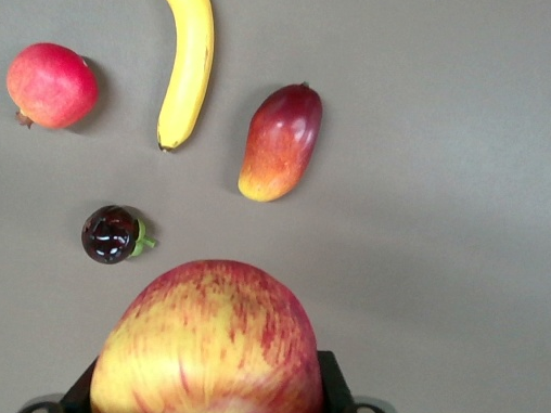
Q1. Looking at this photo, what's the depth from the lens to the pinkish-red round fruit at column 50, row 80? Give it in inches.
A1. 15.0 inches

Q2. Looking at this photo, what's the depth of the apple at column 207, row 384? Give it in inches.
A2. 4.1 inches

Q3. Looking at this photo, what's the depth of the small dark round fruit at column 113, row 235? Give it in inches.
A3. 16.8 inches

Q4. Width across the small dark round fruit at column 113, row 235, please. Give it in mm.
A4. 62 millimetres

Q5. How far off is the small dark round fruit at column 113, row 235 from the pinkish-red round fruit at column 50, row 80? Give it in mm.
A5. 157 millimetres

